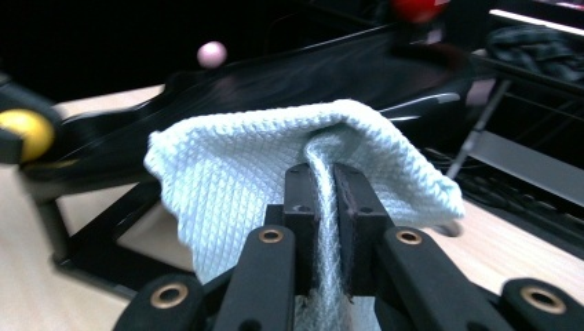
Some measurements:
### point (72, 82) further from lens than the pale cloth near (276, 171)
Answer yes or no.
yes

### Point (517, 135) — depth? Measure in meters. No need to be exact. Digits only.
1.46

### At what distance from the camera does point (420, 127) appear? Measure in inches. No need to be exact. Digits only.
5

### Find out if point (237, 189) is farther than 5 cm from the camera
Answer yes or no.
yes

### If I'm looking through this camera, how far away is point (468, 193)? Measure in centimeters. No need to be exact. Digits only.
179

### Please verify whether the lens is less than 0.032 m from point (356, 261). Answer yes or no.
no

